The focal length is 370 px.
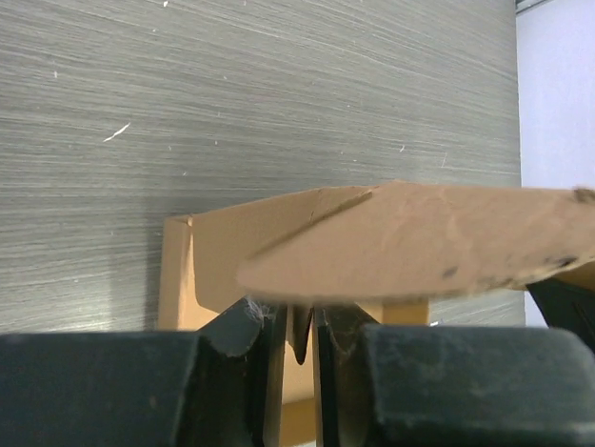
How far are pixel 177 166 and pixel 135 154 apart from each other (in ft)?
0.114

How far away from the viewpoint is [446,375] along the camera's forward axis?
32 mm

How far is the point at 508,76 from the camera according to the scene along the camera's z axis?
660 mm

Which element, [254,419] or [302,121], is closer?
[254,419]

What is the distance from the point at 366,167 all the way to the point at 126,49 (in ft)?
0.910

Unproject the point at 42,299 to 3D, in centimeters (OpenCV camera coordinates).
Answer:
(-18.2, 5.4, 26.5)

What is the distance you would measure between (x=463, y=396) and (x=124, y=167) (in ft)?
1.029

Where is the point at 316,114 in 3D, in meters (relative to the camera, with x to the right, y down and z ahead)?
(0.021, -0.119, 0.410)

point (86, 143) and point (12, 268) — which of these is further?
point (86, 143)

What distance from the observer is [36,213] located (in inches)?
10.41

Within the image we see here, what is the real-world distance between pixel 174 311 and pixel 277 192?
152 millimetres

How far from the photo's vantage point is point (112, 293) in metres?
0.291

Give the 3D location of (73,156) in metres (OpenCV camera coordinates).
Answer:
(-0.168, -0.050, 0.279)

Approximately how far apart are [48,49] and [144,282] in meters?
0.187

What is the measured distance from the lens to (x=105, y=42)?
0.292 m

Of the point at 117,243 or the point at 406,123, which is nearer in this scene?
the point at 117,243

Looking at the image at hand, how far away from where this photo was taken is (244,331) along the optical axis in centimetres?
8.1

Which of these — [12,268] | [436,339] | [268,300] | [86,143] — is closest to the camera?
[436,339]

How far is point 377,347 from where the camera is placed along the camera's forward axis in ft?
0.119

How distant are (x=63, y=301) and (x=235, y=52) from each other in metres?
0.261

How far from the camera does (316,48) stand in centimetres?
41.2

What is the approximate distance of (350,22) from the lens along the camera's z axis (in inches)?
17.46

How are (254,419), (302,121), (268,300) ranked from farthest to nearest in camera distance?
(302,121) → (268,300) → (254,419)
